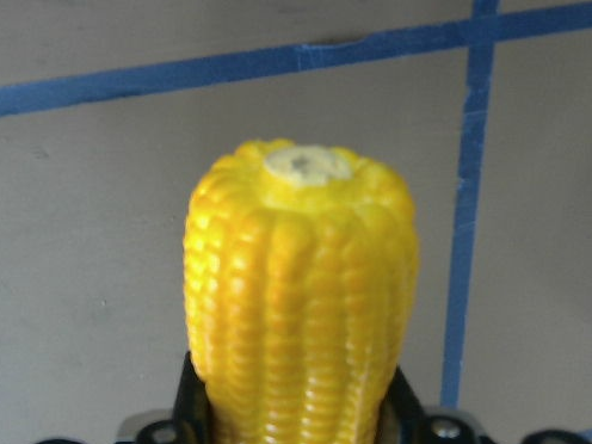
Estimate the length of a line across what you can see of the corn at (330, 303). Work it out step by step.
Real size ≈ 4.8 cm
Opposite edges: (185, 303), (411, 303)
Size in the image = 411 - 185 = 226 px
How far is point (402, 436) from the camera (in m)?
0.116
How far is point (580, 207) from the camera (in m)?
0.236
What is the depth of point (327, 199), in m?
0.106
